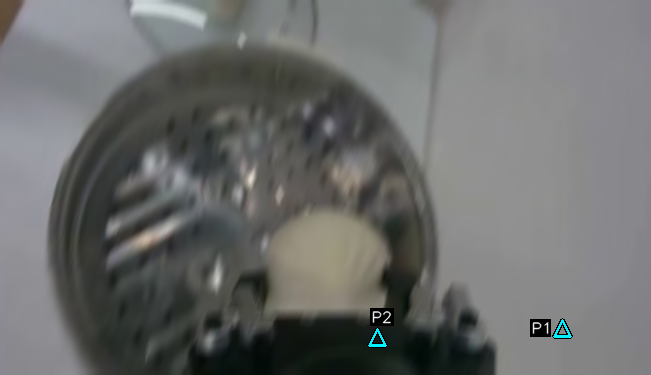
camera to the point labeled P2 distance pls ~154 mm
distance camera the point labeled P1 ~395 mm
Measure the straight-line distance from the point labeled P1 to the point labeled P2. ~334 mm
